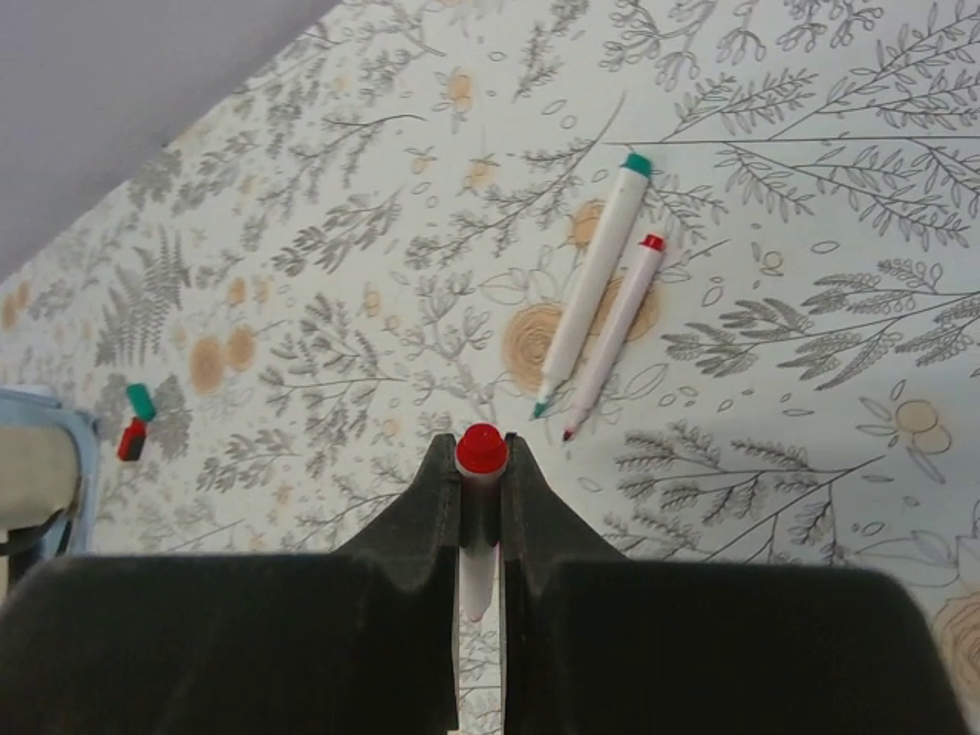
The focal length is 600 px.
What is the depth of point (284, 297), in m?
0.36
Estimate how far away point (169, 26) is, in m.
0.36
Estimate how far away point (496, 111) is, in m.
0.28
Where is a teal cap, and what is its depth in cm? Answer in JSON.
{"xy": [634, 161], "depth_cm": 23.1}
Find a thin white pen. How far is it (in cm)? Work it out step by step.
Pixel: (634, 290)
Edge pixels: (568, 440), (657, 237)
Span in pixels = sqrt((657 - 568)^2 + (440 - 237)^2) = 222 px
Physical span ≈ 8.8 cm
Depth = focal length * physical span / span in pixels = 600 * 8.8 / 222 = 23.8 cm
